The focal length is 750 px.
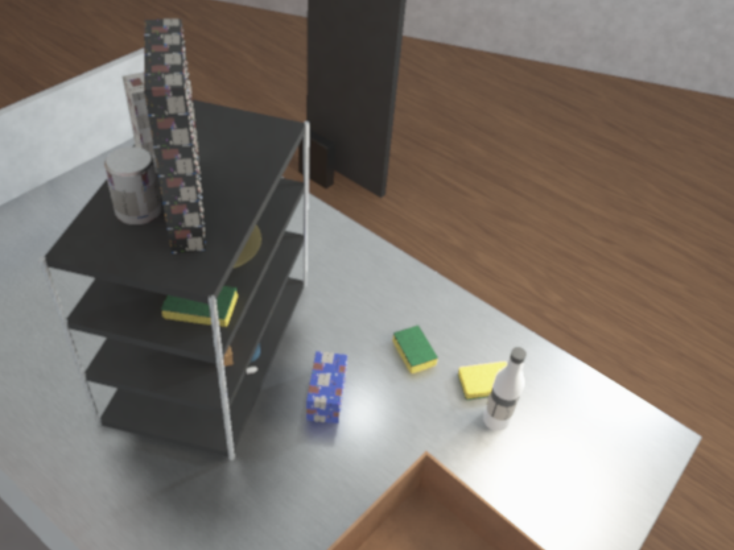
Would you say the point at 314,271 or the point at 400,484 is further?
the point at 314,271

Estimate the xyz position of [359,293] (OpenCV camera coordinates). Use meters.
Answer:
(-0.017, 0.044, 1.819)

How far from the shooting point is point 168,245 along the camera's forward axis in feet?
4.017

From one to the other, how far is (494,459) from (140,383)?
2.328ft

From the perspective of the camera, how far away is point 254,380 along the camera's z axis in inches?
63.35

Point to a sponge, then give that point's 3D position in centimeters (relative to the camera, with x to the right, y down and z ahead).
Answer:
(415, 348), at (10.8, 16.5, 167.6)

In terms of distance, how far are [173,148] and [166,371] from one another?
521 mm

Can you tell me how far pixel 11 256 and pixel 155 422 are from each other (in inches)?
24.50

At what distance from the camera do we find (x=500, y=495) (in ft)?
4.852

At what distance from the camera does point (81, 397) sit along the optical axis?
1.578 meters

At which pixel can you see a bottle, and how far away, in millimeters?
(506,392), 1478 millimeters

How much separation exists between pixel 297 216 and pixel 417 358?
21.93 inches

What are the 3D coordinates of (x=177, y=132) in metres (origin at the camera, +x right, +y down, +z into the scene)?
(-0.261, -0.197, 1.046)

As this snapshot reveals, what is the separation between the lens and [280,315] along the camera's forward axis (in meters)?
1.734

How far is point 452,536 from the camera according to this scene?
1.414 meters

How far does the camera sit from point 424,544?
1401mm

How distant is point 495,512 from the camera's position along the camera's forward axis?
1.328m

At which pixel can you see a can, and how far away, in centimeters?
[133,185], 118.8 centimeters
